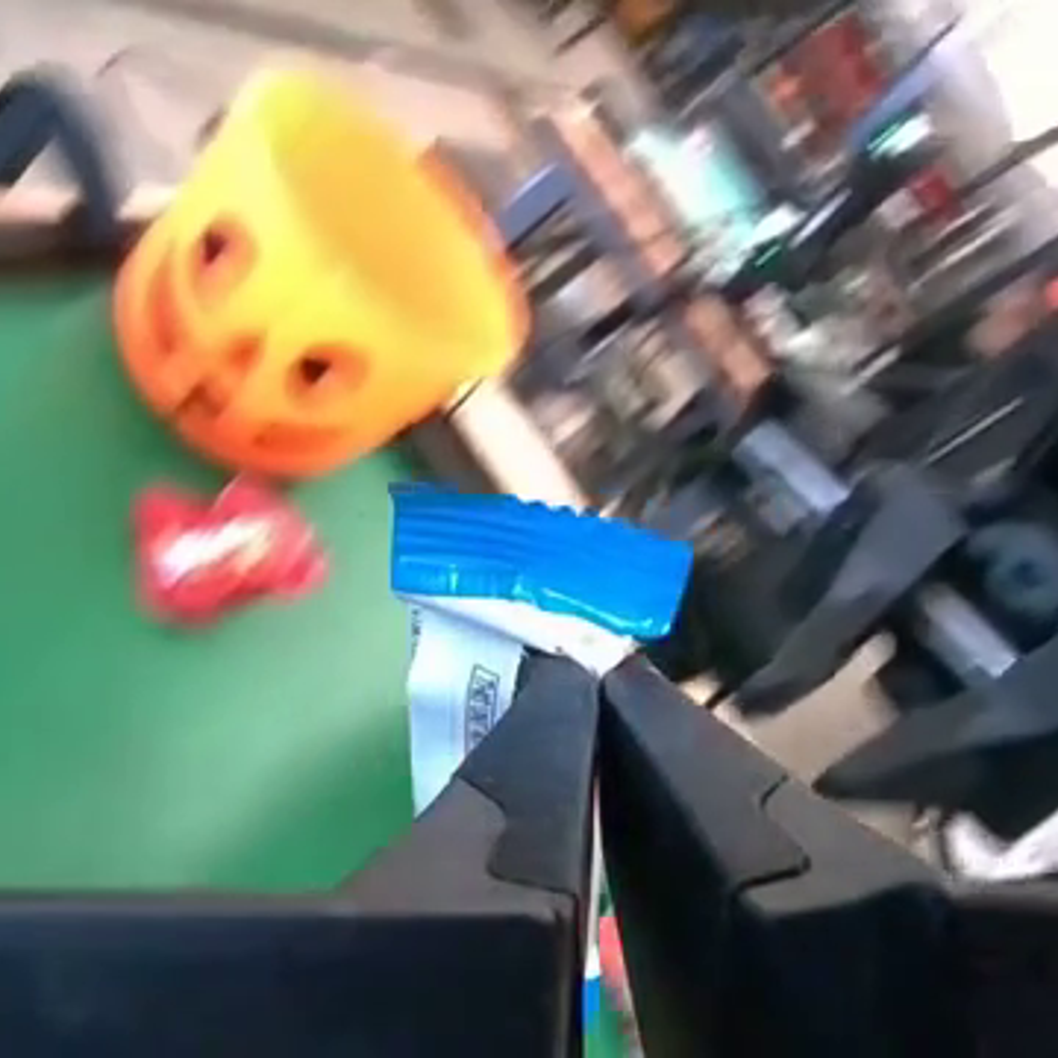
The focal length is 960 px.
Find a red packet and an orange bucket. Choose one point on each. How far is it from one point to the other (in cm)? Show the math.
Red packet: at (227, 548), depth ≈ 41.4 cm
Orange bucket: at (318, 298), depth ≈ 39.7 cm
Gap across the image ≈ 11.3 cm
Depth gap = 41.4 - 39.7 = 1.7 cm
Total distance = √(gap across the image² + depth gap²) = √(11.3² + 1.7²) = 11.4 cm
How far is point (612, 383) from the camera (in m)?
2.89
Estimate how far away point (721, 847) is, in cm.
6.3
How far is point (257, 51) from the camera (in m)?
2.80
